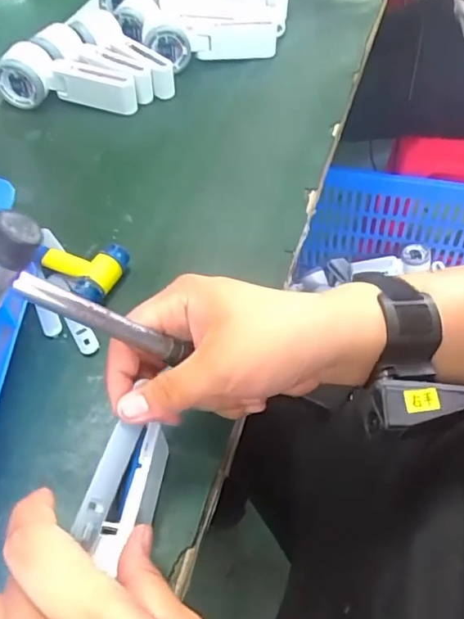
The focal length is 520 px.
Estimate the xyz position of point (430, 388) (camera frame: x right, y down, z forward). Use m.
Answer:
(0.115, 0.046, 0.304)

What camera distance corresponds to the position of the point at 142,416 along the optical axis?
28.5cm

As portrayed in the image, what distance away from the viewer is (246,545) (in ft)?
3.48

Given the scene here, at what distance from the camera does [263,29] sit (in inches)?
26.11

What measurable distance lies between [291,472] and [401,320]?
0.23 metres

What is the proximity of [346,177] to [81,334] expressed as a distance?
781 millimetres

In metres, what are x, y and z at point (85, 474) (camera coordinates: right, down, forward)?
(-0.097, 0.109, 0.343)

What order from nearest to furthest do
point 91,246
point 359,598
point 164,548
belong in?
point 164,548 → point 359,598 → point 91,246

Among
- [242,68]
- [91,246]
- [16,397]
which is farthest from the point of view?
[242,68]

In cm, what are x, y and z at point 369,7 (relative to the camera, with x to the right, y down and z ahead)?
(20.0, -43.8, 77.0)

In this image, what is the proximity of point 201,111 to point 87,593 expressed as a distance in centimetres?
55.0

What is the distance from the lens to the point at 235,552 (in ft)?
3.46

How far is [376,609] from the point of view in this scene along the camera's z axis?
32.5 centimetres

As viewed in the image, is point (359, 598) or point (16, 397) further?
point (16, 397)

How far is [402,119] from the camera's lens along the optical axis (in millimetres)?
1093

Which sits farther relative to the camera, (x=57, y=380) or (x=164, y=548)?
(x=57, y=380)

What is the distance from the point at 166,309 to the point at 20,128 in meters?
0.44

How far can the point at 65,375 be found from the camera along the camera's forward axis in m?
0.40

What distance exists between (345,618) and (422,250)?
0.92m

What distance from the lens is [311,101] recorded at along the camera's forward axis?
629 millimetres

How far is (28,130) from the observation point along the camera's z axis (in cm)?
61.0

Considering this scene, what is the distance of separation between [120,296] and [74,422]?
120 mm

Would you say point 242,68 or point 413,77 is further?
point 413,77
